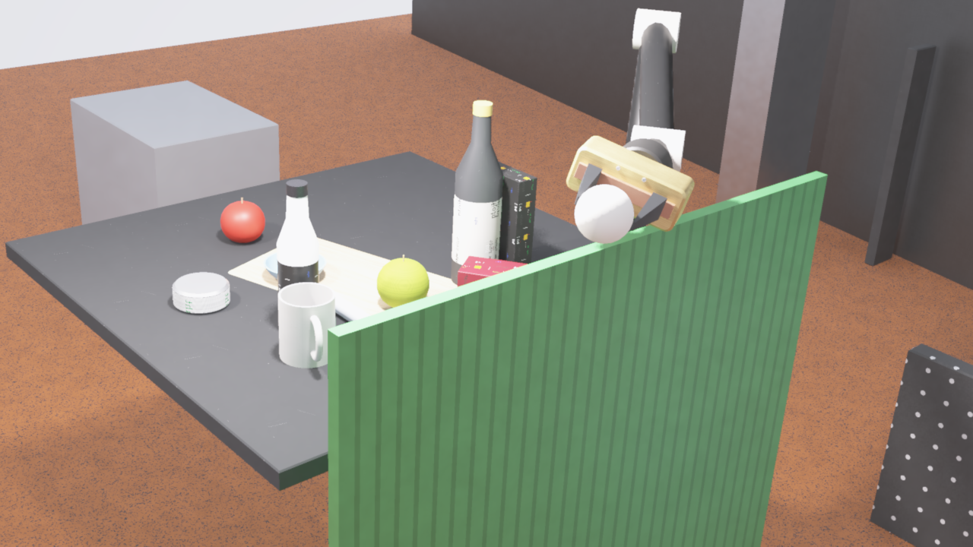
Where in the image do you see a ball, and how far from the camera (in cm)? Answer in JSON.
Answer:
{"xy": [604, 213], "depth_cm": 132.4}

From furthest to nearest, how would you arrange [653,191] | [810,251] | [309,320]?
[810,251], [309,320], [653,191]

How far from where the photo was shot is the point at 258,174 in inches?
140.04

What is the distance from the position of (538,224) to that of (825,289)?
2.15 metres

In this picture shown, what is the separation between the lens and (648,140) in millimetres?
1511

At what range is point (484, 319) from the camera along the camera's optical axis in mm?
1389

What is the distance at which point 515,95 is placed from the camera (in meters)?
6.02

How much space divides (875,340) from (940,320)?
30.9cm

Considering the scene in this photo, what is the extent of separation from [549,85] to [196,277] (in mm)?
4322

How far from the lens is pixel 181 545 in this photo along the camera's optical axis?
265.8cm

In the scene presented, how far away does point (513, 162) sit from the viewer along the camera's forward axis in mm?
5090

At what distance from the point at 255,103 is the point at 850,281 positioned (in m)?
2.92

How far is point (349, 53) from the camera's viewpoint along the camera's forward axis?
6593 millimetres

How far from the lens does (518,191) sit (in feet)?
6.28

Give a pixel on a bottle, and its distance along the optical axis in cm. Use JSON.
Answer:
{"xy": [477, 195], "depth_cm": 187.5}

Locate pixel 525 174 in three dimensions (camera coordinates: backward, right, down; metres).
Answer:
(-1.940, 0.063, -0.161)

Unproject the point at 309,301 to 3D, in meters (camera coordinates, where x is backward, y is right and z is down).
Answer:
(-1.722, -0.254, 0.040)

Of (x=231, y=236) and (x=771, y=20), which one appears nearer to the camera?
(x=231, y=236)
